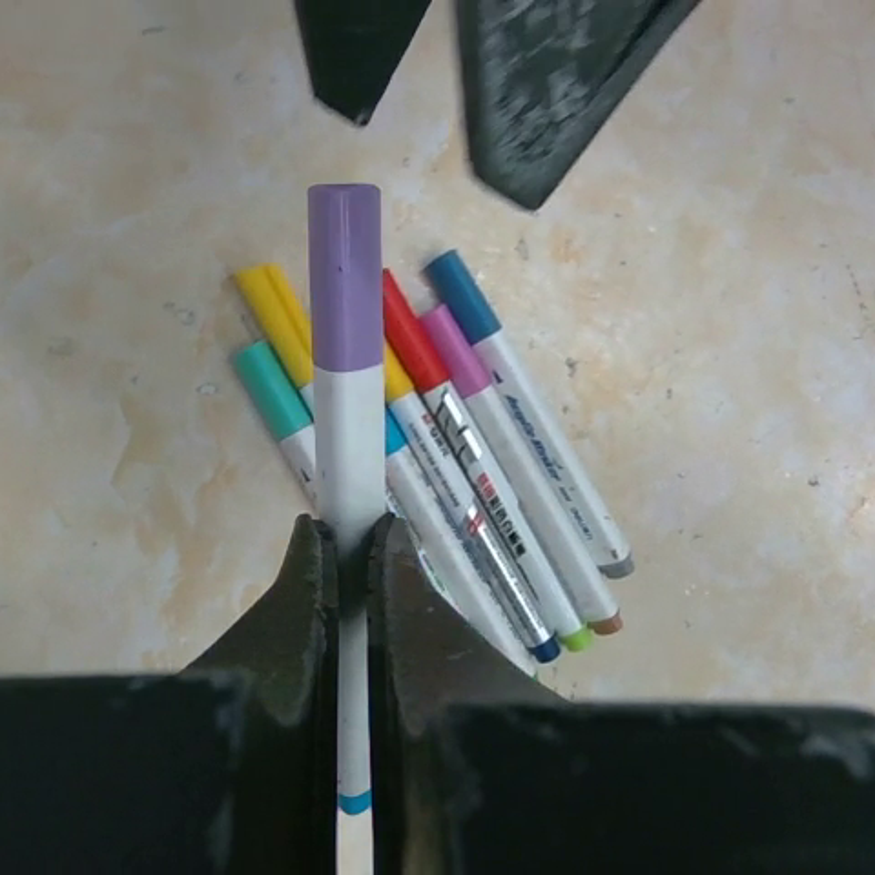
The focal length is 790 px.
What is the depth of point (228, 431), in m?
0.251
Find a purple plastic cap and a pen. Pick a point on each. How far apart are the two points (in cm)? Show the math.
Purple plastic cap: pixel (467, 369), depth ≈ 25.2 cm
Pen: pixel (564, 545), depth ≈ 25.7 cm
Difference across the image ≈ 6.6 cm
Depth difference = 25.7 − 25.2 = 0.5 cm
Straight-line distance = √(difference across the image² + depth difference²) = √(6.6² + 0.5²) = 6.6 cm
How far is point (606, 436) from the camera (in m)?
0.271
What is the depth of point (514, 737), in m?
0.033
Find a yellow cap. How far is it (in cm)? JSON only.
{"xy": [263, 296], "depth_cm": 24.3}
